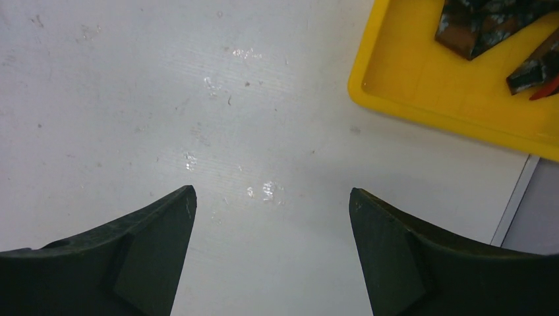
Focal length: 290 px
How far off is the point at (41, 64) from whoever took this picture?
35.2 cm
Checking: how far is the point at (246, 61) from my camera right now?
32.0 cm
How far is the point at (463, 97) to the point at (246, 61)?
23.4 cm
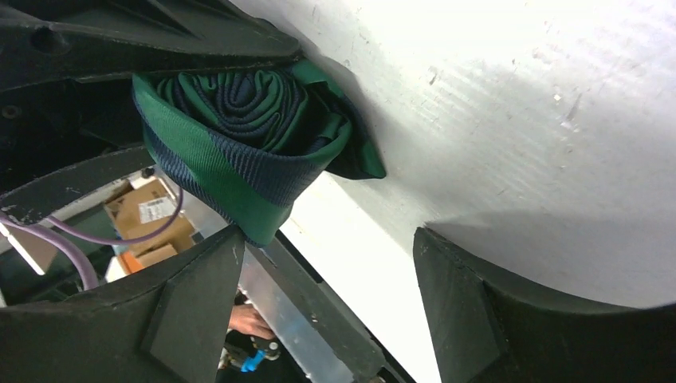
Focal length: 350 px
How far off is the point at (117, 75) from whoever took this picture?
11.4 cm
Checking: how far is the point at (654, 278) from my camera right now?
8.5 cm
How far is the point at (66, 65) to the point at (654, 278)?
17.4 cm
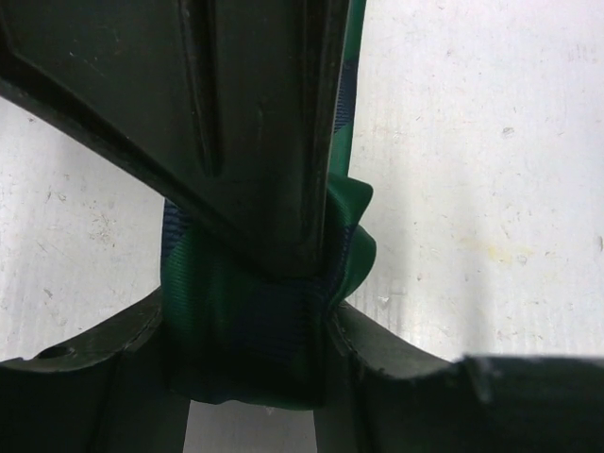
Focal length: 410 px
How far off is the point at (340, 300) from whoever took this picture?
11.1 cm
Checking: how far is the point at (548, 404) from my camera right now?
3.2 cm
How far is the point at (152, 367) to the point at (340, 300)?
5.2 cm
